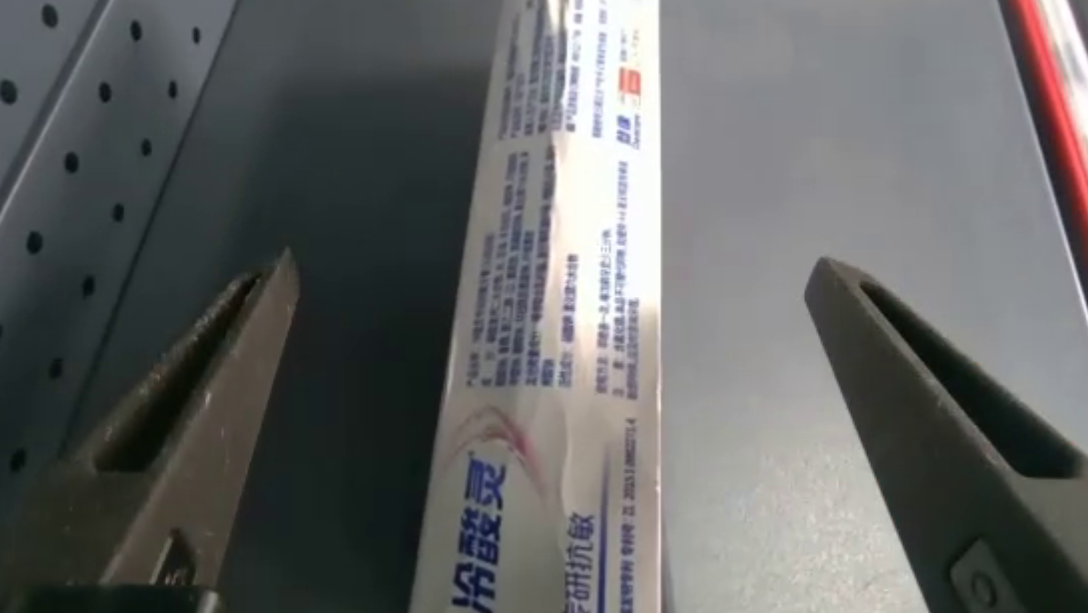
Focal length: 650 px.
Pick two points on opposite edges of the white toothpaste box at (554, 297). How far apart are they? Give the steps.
Real size ≈ 3.9 cm
Edge pixels: (458, 297), (659, 297)
Apparent size = 659 - 458 = 201 px
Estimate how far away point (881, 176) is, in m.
0.206
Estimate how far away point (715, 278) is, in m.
0.191
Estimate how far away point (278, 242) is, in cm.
20.0
